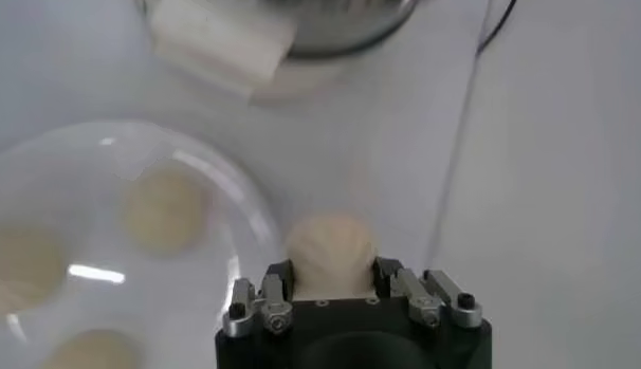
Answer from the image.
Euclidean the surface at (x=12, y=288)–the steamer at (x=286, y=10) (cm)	35
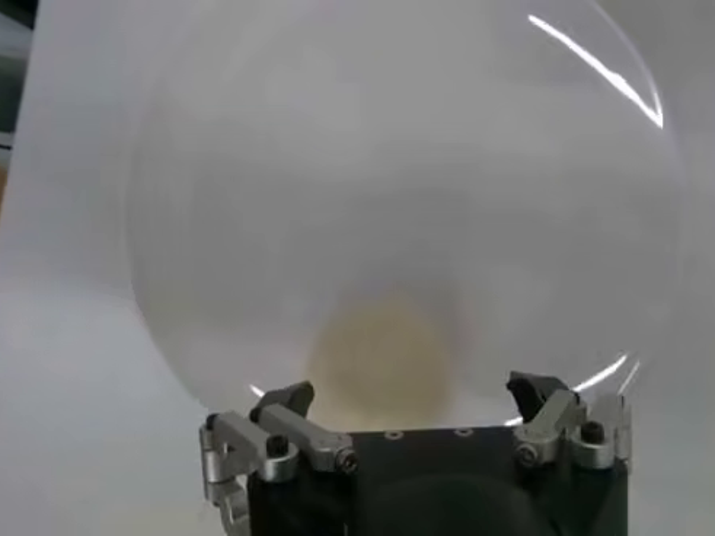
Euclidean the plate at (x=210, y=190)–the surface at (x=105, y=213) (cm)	6
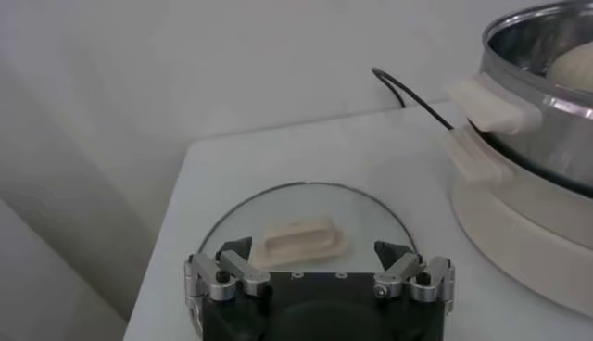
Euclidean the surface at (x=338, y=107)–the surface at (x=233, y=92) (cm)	21
